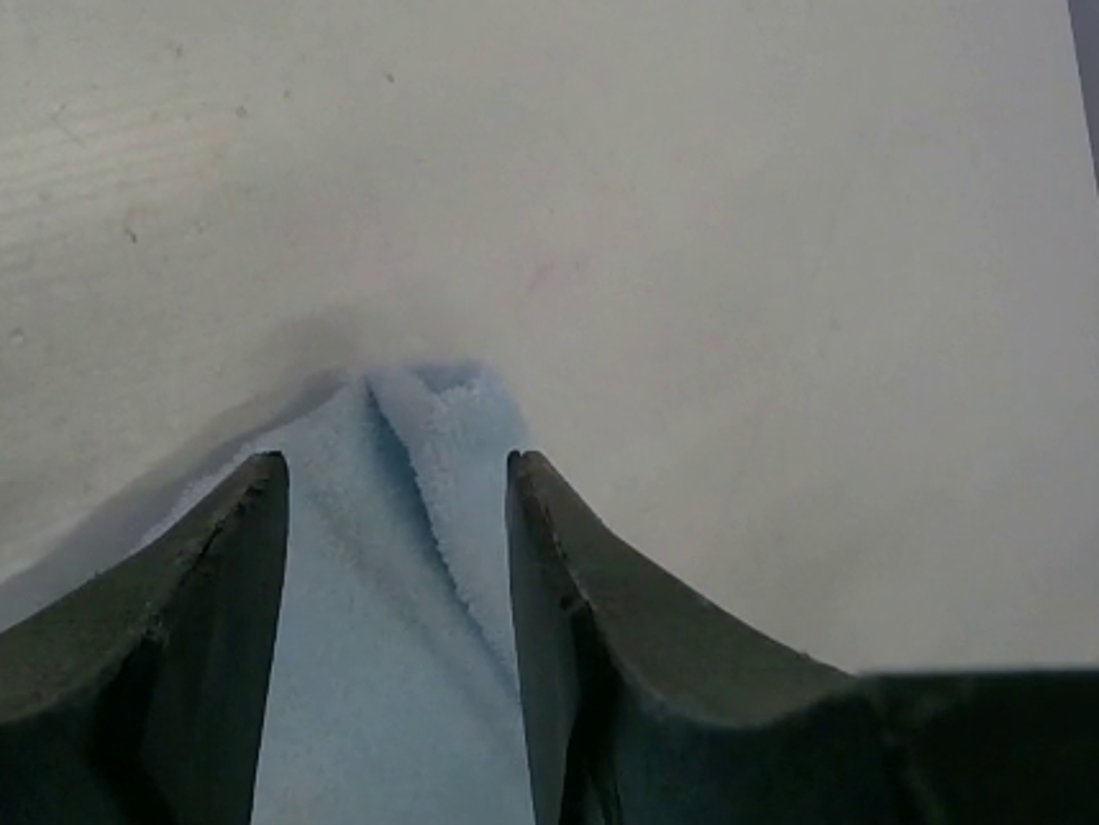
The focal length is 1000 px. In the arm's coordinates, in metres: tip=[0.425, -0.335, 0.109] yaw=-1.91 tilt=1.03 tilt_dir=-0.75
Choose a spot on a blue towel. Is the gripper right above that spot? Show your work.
Blue towel: pixel (395, 772)
Where the gripper would land: (175, 429)
Offset right in the picture ≈ 0.062 m
Offset up in the picture ≈ -0.091 m
Picture right, in the arm's axes = (cos(yaw), sin(yaw)) = (cos(-1.91), sin(-1.91)) = (-0.333, -0.943)
Picture up, in the arm's axes = (-sin(yaw), cos(yaw)) = (0.943, -0.333)
Move = offset right · picture right + offset up · picture up = 0.062 · (-0.333, -0.943) + (-0.091) · (0.943, -0.333) = (-0.106, -0.028) m
Goal = tip + move = (0.425, -0.335) + (-0.106, -0.028) = (0.319, -0.363) m
Distance to move = √((-0.106)² + (-0.028)²) = 0.110 m
Lined up (within 0.02 m)? 0.110 ≥ 0.02, so no
